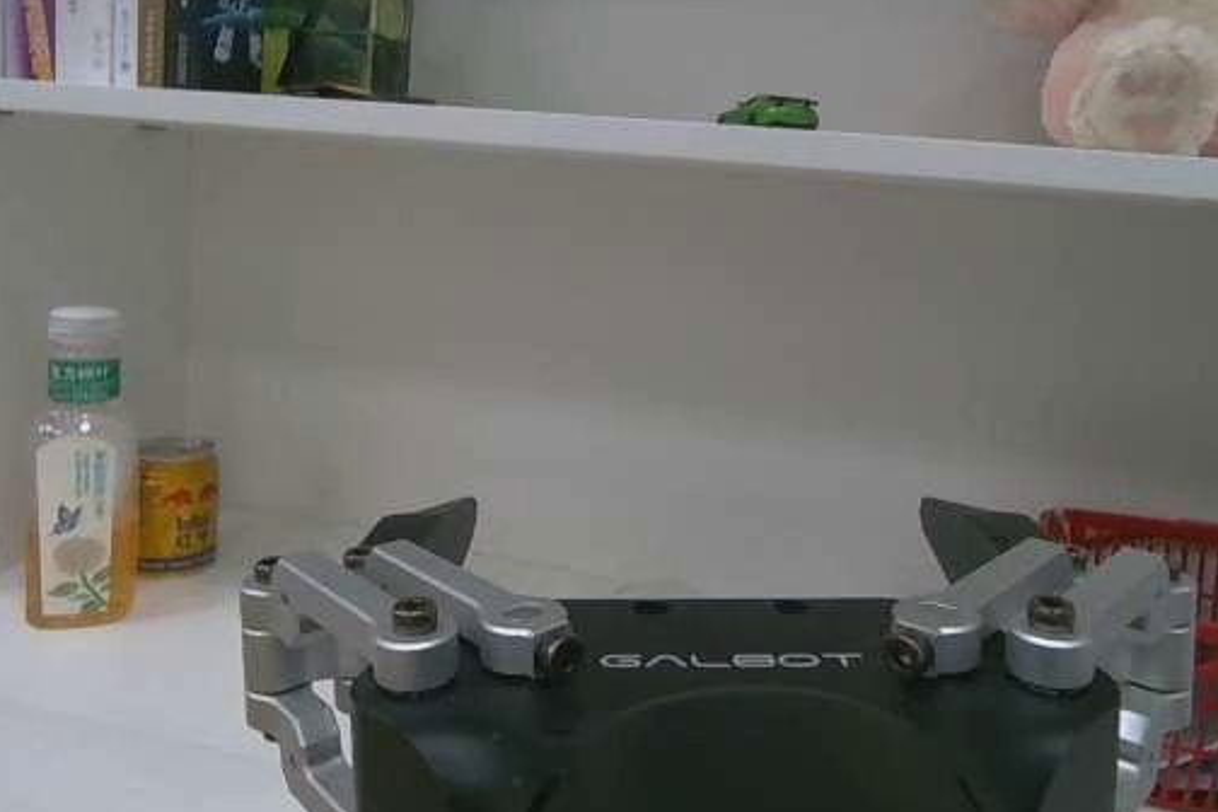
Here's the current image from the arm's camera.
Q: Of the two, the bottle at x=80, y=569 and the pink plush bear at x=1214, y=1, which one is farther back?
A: The bottle
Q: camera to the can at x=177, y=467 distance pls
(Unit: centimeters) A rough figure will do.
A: Approximately 68 centimeters
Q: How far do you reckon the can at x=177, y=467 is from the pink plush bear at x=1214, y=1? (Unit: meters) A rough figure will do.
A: Approximately 0.72 meters
